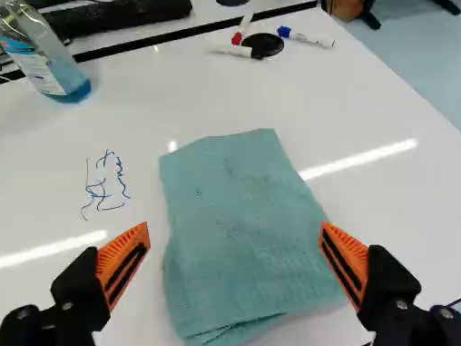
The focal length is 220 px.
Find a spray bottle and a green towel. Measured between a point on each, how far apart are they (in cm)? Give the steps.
Spray bottle: at (52, 57), depth: about 33.1 cm
Green towel: at (237, 261), depth: about 22.4 cm
Difference across the image: about 39.7 cm
Depth difference = 33.1 - 22.4 = 10.7 cm
Distance = sqrt(difference across the image^2 + depth difference^2) = sqrt(39.7^2 + 10.7^2) = 41.1 cm
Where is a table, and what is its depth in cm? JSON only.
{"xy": [14, 179], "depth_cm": 31.9}
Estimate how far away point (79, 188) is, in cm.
30.6
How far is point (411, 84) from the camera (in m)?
1.492
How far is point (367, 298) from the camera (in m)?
0.115
